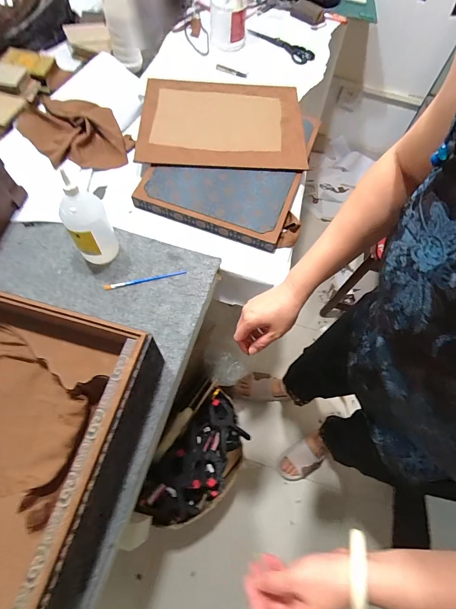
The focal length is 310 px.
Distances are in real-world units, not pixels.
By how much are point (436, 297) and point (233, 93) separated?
3.108 ft

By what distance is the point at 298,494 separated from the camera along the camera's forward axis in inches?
44.37

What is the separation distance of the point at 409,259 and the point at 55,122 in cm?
92.6

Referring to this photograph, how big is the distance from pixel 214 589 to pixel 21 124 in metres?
1.504

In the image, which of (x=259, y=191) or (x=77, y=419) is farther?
(x=259, y=191)

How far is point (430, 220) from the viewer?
215mm

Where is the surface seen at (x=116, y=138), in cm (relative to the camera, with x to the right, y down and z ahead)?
(-29.4, -43.4, 83.6)

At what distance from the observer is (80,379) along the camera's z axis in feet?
1.528

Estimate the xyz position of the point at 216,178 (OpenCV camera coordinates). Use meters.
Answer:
(-0.026, -0.300, 0.756)

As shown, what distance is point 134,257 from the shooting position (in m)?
0.675

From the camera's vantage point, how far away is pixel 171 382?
55.4 centimetres

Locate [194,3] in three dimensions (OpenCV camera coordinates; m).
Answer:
(-0.142, -1.293, 1.386)

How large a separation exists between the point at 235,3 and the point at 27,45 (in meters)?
0.750

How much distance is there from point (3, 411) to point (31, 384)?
5.1 centimetres

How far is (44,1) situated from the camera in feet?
3.683

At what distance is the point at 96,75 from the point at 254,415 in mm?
1310

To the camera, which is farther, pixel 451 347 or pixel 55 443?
pixel 55 443

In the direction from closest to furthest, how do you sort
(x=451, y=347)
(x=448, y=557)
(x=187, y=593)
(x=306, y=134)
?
1. (x=451, y=347)
2. (x=448, y=557)
3. (x=306, y=134)
4. (x=187, y=593)

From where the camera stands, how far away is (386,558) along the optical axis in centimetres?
32.1

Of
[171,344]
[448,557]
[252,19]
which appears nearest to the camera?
[448,557]

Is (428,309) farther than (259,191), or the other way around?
(259,191)

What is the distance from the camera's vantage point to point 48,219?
716 millimetres

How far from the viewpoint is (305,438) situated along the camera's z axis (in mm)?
1201
